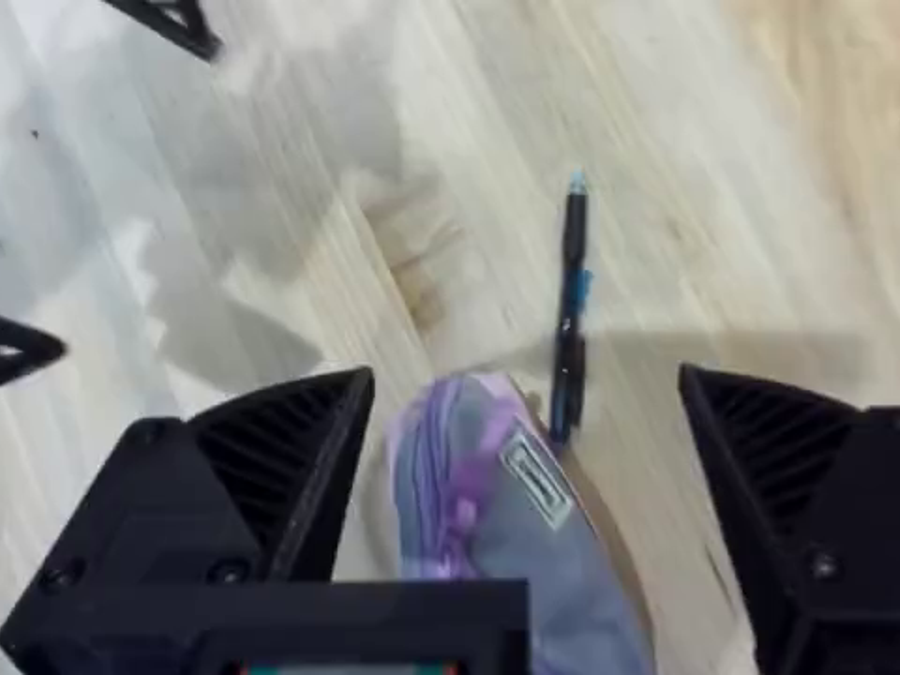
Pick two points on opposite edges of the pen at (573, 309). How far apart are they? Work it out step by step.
Actual size ≈ 14.4 cm
Opposite edges: (563, 449), (583, 174)
Apparent size = √((583 - 563)² + (449 - 174)²) = 276 px
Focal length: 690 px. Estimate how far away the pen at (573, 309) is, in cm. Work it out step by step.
Depth = focal length × actual size / apparent size = 690 × 14.4 / 276 = 36.0 cm
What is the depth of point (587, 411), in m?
0.357
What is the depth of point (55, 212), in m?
0.389
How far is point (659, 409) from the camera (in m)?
0.354
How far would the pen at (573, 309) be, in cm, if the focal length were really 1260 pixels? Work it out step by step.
Depth = focal length × actual size / apparent size = 1260 × 14.4 / 276 = 65.7 cm
